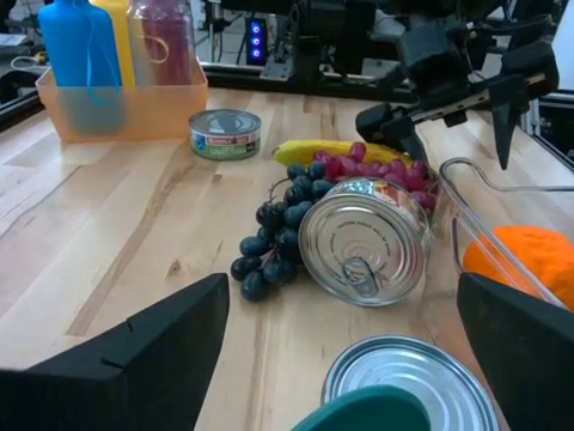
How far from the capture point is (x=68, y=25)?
42.8cm

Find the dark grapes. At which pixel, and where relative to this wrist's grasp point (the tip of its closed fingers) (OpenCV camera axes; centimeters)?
(278, 234), offset (-2.3, -0.7, 17.8)

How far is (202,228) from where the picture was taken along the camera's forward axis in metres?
0.345

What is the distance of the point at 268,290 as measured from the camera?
0.283 m

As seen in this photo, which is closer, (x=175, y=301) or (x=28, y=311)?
(x=175, y=301)

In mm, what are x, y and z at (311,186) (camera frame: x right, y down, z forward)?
(21, -24, 323)

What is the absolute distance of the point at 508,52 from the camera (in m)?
0.331

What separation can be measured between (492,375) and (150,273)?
0.837ft

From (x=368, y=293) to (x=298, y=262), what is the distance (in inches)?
2.21

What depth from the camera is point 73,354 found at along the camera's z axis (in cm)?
6.4

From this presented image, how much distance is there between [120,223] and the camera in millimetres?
346

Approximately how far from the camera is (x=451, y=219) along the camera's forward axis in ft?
1.188

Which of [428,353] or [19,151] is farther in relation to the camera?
[19,151]

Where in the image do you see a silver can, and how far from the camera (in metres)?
(366, 243), 0.245 metres

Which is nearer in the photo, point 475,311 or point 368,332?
point 475,311

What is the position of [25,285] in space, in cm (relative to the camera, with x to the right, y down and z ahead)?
(-18.2, 4.9, 27.9)

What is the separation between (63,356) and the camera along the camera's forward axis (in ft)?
0.210

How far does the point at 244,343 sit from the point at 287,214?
9.5 cm

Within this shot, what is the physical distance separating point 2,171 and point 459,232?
1.505 ft
